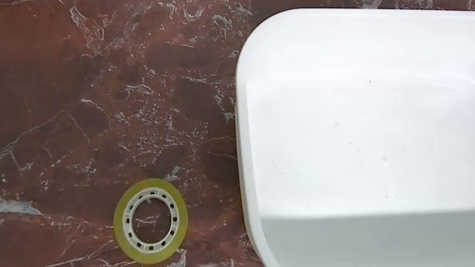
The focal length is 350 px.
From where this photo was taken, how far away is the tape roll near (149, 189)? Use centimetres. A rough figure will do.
22 centimetres
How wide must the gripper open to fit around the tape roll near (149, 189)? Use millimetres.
45 millimetres
